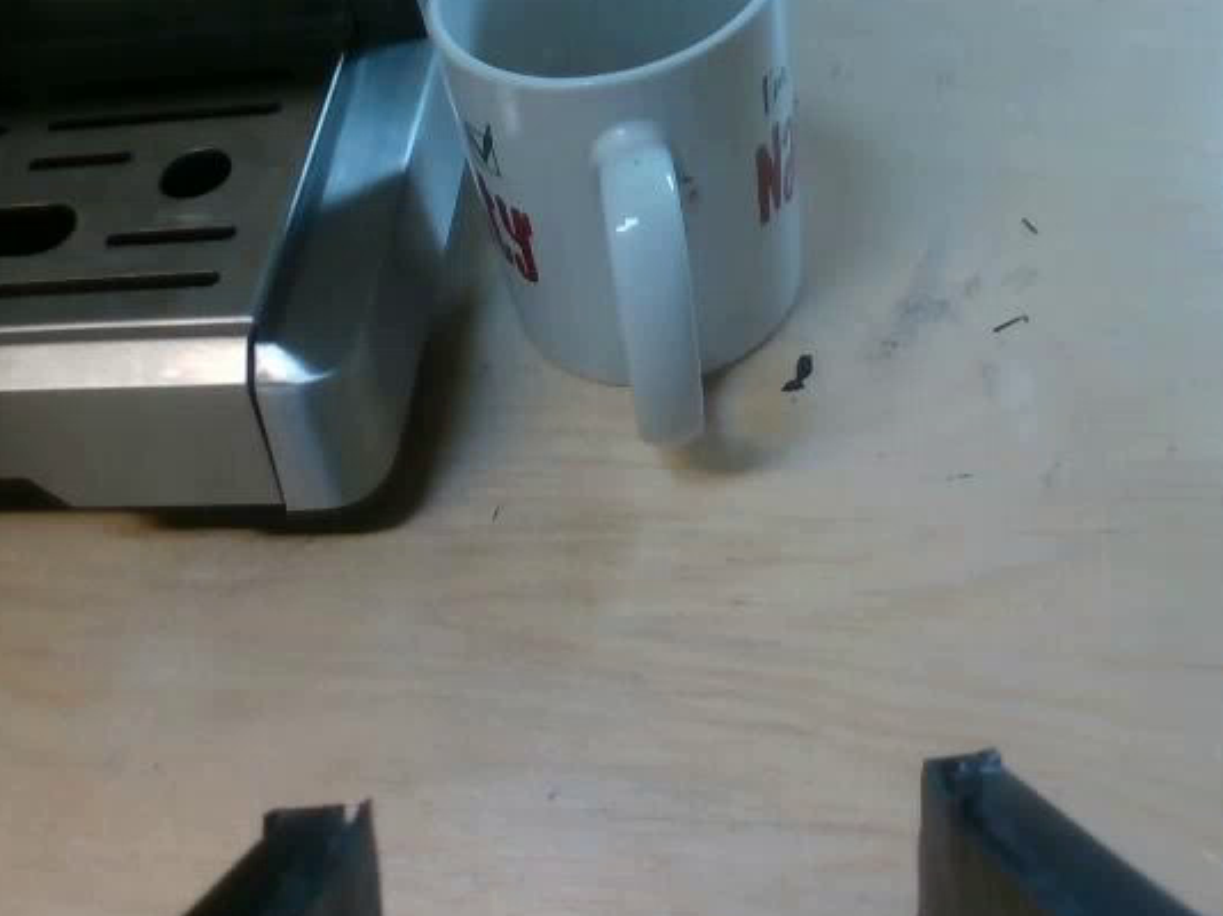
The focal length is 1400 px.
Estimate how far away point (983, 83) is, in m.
0.417
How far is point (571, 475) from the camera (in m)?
0.353
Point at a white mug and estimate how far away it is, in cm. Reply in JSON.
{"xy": [633, 188], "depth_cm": 29.1}
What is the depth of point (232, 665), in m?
0.334
